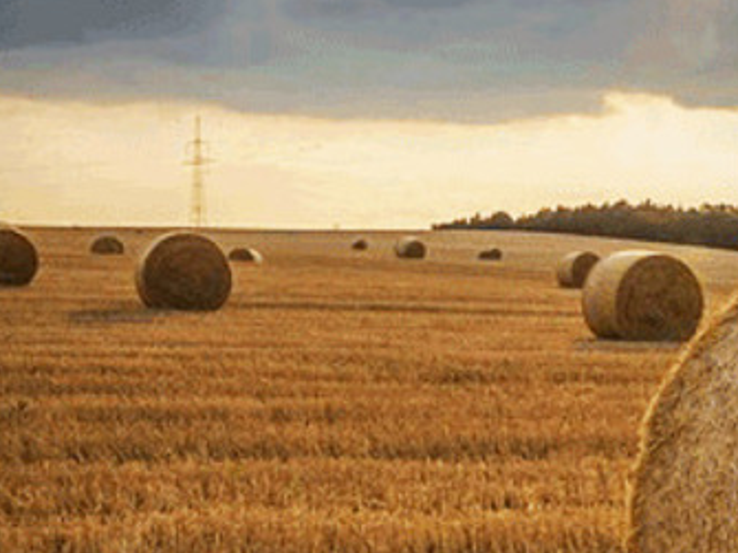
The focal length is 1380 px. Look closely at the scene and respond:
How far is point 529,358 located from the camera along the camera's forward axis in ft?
53.4

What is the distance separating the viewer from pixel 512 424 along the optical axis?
36.3 ft

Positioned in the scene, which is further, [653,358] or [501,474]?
[653,358]

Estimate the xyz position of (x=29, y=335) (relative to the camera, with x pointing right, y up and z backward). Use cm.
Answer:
(-421, -75, -1833)

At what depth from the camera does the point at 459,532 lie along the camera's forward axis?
289 inches

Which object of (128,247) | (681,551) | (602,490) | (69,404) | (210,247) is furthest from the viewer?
(128,247)

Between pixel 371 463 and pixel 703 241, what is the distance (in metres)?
61.2

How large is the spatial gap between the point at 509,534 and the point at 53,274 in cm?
2651

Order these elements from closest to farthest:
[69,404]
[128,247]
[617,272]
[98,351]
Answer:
[69,404] < [98,351] < [617,272] < [128,247]

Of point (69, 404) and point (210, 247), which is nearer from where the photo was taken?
point (69, 404)

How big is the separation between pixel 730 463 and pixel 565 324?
18257 millimetres

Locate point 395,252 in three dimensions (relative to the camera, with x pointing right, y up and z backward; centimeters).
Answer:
(101, 89, -5119)

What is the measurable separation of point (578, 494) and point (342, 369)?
671 centimetres

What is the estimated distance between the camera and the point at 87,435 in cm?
1068

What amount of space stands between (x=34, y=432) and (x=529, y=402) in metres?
4.19

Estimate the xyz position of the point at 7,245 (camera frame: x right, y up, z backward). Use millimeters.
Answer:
(-7191, 622, -29446)

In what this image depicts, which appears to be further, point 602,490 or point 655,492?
point 602,490

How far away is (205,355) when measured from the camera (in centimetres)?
1624

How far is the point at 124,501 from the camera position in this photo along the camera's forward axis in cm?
849

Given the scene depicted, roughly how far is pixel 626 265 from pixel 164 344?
6488 mm

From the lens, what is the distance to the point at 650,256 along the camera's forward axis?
19538 mm

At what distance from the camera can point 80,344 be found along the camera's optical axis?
17244 millimetres

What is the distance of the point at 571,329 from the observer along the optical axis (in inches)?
853
